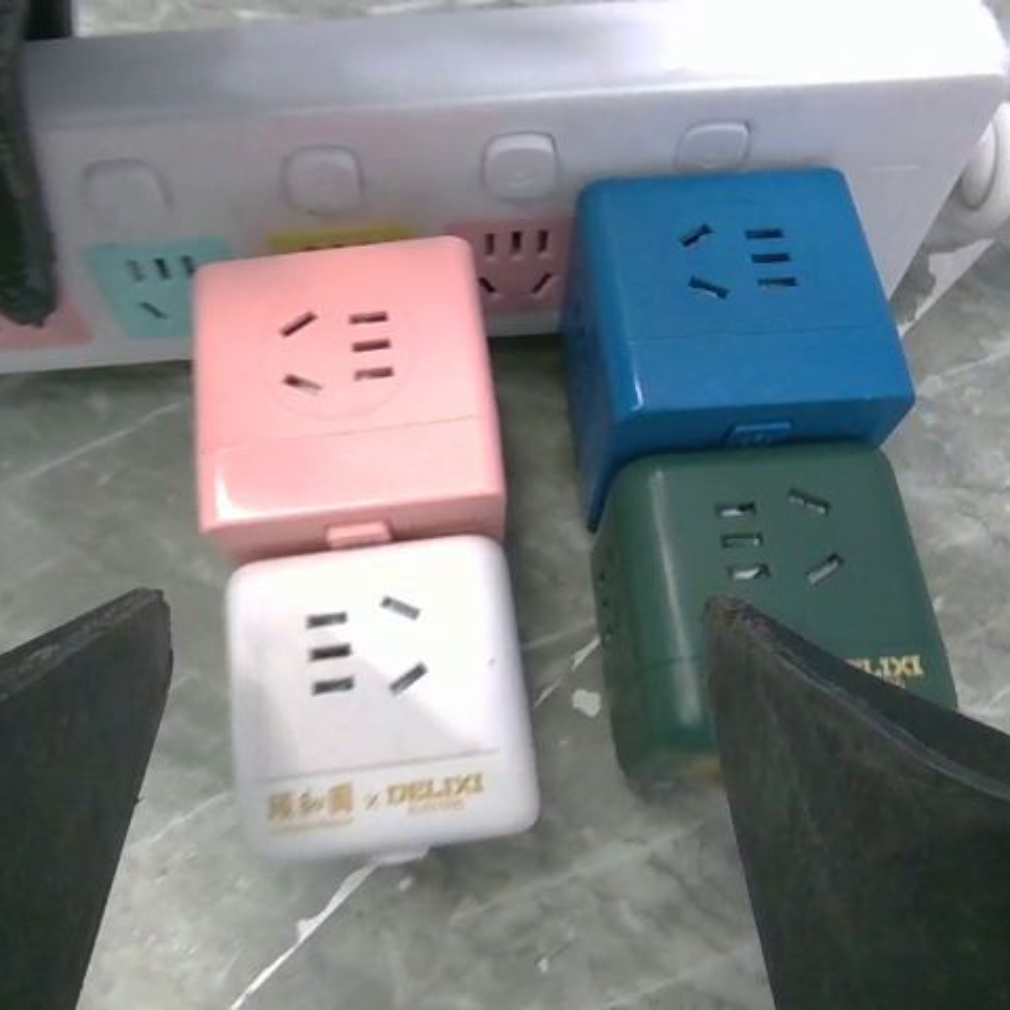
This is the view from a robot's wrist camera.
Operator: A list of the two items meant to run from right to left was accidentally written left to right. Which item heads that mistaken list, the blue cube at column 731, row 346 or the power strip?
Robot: the power strip
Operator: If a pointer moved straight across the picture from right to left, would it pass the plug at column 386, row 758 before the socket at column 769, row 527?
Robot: no
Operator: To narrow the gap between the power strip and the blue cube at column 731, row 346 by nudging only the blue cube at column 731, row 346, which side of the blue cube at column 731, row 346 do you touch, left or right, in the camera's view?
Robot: right
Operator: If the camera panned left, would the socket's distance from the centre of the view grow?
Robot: yes
